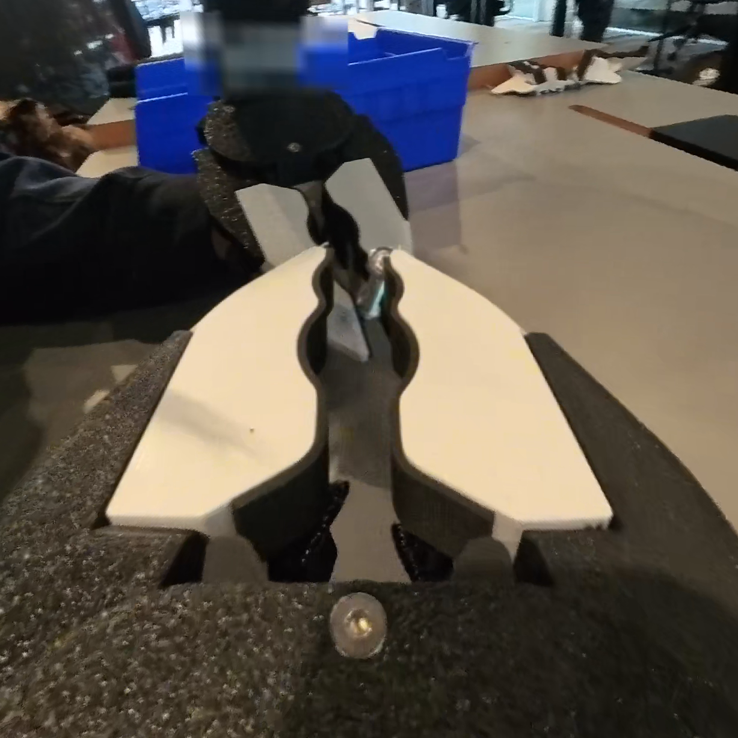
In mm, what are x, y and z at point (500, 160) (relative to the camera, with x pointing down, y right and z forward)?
(-204, 125, 439)

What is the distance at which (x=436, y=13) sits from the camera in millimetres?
4091

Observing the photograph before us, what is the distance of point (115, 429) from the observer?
0.248 feet

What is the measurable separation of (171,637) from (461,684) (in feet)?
0.092

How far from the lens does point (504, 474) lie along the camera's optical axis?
7.1cm

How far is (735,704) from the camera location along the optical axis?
0.053 metres

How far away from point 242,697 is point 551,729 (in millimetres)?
27

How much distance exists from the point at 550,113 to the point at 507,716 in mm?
627

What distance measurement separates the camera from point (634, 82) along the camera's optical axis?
0.606 metres

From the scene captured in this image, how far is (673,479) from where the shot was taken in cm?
7.1

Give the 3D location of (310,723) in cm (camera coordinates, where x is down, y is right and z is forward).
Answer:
(3.0, -0.5, 4.8)

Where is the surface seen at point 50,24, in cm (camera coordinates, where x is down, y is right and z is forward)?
(-89.3, -82.2, 109.2)

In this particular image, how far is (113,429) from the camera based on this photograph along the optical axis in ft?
0.248

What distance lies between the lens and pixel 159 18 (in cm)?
233.7

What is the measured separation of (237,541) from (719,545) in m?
0.059

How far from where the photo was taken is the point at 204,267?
0.283 meters
